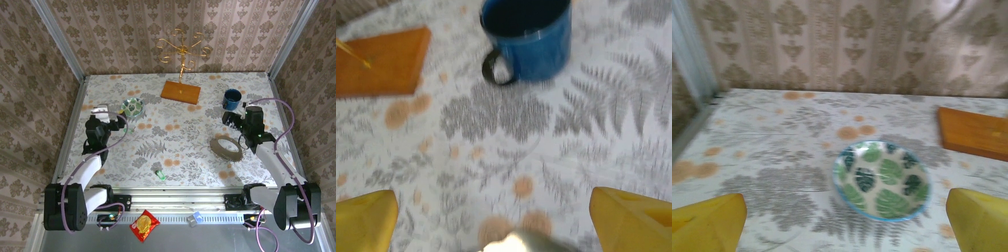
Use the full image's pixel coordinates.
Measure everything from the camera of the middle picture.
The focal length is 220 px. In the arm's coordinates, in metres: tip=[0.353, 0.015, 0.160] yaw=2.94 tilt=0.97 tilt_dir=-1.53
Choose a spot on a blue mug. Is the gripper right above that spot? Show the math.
Blue mug: pixel (530, 29)
Where the gripper would land: (543, 217)
Offset right in the image ≈ 0.017 m (measured in the arm's xy plane; from this camera angle, the point appears left of the landing spot)
Offset up in the image ≈ 0.203 m
Image right, in the arm's axes = (cos(yaw), sin(yaw)) = (cos(2.94), sin(2.94)) = (-0.980, 0.200)
Image up, in the arm's axes = (-sin(yaw), cos(yaw)) = (-0.200, -0.980)
Move = offset right * image right + offset up * image up = 0.017 * (-0.980, 0.200) + 0.203 * (-0.200, -0.980) = (-0.057, -0.196) m
Target = tip + move = (0.353, 0.015) + (-0.057, -0.196) = (0.296, -0.181) m
Distance to move = sqrt((-0.057)^2 + (-0.196)^2) = 0.204 m
Lined up (within 0.02 m)? 0.204 >= 0.02, so no
